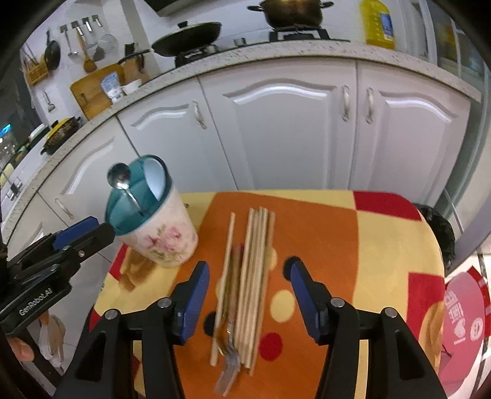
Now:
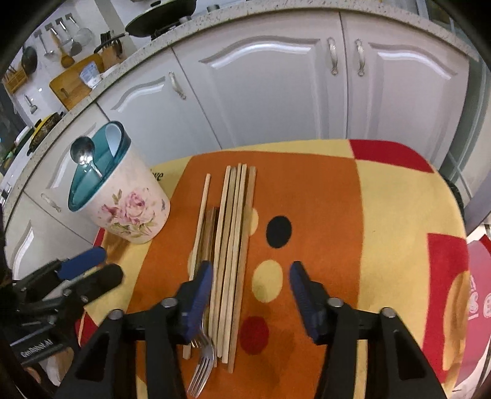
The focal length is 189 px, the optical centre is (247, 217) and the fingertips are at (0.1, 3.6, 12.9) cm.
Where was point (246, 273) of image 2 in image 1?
[266, 299]
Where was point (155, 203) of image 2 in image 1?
[188, 235]
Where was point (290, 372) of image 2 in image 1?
[299, 375]
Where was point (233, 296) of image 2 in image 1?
[255, 316]
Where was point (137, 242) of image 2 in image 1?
[166, 266]
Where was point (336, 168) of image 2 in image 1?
[340, 217]
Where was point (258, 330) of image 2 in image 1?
[275, 343]
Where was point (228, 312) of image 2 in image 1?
[251, 329]
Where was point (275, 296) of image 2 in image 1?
[288, 318]
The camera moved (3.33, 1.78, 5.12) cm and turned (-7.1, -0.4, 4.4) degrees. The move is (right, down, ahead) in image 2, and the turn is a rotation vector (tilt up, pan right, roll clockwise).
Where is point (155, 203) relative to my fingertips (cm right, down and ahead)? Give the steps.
Match in image 1: (188, 235)
Lens distortion: too large to triangulate
Depth ≈ 22.3 cm
Right of the camera ≈ -11.9 cm
Down from the camera ≈ -1.9 cm
Offset = (right, down, depth) - fingertips = (-11.9, -1.9, 22.3) - (0.1, 3.6, 12.9) = (-12.0, -5.5, 9.4) cm
Between the fingers? no
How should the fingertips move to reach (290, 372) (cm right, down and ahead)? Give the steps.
Match in image 1: (299, 375)
Lens distortion: too large to triangulate
Depth ≈ 11.8 cm
Right of the camera ≈ 3.7 cm
Down from the camera ≈ 13.2 cm
Offset = (right, down, depth) - fingertips = (3.7, 13.2, 11.8) - (0.1, 3.6, 12.9) = (3.6, 9.6, -1.1) cm
Between the fingers? no
